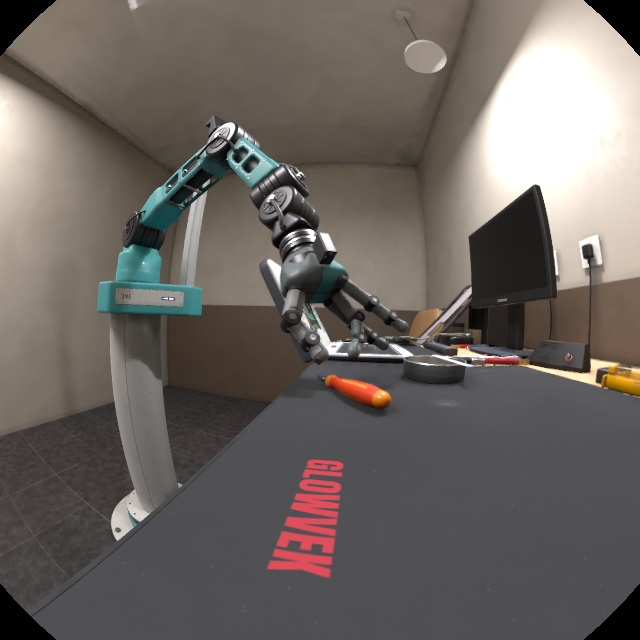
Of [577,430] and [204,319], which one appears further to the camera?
[204,319]

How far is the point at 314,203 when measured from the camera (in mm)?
2325

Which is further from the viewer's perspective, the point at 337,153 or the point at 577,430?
the point at 337,153

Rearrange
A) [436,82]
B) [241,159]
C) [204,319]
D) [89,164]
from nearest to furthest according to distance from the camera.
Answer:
[241,159] < [436,82] < [89,164] < [204,319]

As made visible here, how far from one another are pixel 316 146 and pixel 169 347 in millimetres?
2672

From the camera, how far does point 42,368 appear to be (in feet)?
3.149

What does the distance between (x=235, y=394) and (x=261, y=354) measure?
1.745 ft

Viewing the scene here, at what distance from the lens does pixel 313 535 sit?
62 mm

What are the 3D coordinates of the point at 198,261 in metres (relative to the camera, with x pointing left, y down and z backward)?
(1.344, -0.647, -2.489)

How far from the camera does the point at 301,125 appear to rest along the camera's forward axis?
5.560 ft

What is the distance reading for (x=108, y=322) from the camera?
1.670m

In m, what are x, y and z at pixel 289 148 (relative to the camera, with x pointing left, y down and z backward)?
(0.299, -1.680, -2.037)

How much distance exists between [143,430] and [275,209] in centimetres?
70.0

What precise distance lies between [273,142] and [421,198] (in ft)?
5.119

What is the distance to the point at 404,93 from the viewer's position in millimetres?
1212

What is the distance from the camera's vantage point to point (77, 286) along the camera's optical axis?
1.304 metres

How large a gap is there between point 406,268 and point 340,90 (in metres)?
1.650

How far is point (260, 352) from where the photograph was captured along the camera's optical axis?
7.772 feet

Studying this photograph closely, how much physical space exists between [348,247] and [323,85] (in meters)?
1.466

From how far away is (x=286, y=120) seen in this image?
63.90 inches

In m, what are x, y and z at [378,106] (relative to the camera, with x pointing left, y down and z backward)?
(-0.453, -1.655, -1.401)

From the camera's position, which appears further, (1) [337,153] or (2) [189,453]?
(1) [337,153]

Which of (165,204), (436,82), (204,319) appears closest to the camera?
(165,204)
